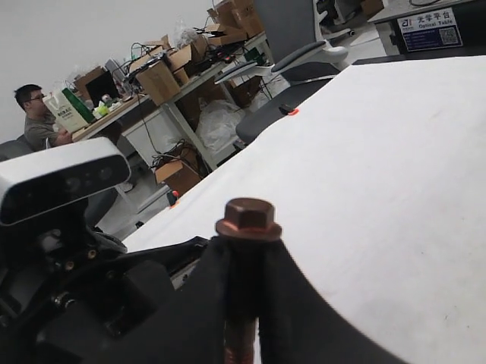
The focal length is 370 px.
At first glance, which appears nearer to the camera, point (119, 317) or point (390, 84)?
point (119, 317)

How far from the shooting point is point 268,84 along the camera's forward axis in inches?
93.06

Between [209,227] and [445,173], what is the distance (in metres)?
0.30

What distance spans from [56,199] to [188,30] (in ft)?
7.13

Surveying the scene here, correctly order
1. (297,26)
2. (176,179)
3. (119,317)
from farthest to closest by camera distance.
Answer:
(176,179) → (297,26) → (119,317)

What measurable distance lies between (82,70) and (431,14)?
3131mm

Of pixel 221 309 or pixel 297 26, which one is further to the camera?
pixel 297 26

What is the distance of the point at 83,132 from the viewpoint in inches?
95.11

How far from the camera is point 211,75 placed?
6.950 feet

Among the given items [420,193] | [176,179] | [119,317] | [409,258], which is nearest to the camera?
[119,317]

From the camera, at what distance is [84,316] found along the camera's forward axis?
0.519ft

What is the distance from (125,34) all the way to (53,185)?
345.1cm

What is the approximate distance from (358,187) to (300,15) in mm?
1232

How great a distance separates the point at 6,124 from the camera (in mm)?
3162

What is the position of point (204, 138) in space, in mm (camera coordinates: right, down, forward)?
(-275, -178, 2344)

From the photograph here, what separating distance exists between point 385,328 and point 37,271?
0.740 feet

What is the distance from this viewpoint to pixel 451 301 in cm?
25.5

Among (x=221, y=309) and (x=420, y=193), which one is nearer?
(x=221, y=309)

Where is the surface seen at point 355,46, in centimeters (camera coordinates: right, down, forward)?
(89.9, -101.2, 315.1)

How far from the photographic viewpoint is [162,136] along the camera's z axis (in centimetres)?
249.0

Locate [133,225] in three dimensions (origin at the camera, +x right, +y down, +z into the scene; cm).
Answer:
(-75.3, 38.7, 244.4)

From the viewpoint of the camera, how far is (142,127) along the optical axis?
249.1 centimetres

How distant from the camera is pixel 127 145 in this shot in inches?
118.01
